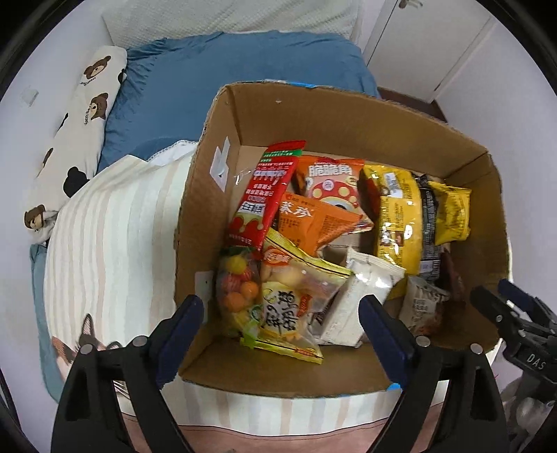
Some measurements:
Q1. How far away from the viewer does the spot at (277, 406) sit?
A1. 8.1 in.

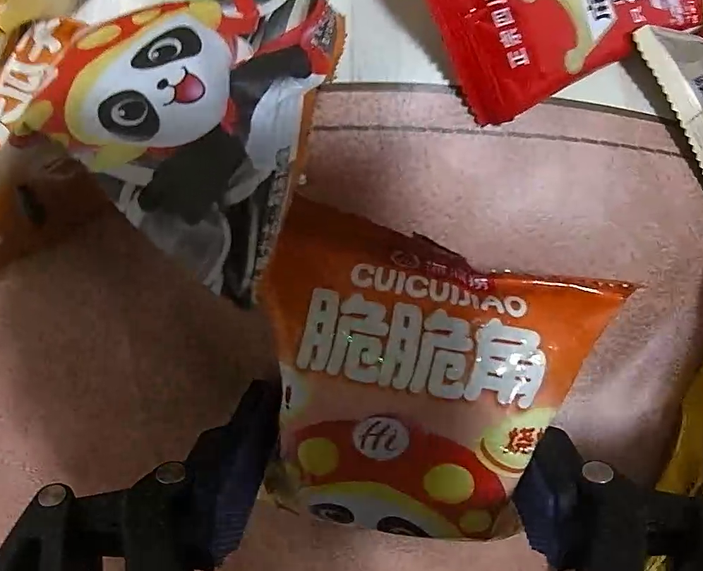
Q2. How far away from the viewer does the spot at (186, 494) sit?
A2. 2.8 in.

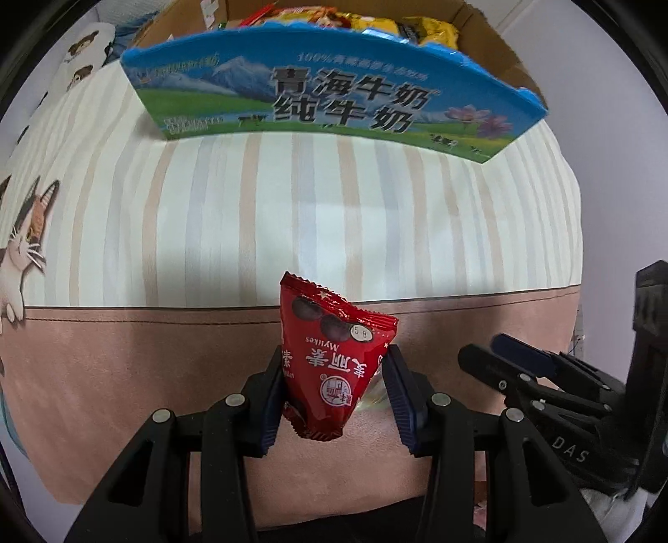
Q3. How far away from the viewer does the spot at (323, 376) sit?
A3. 3.6 in.

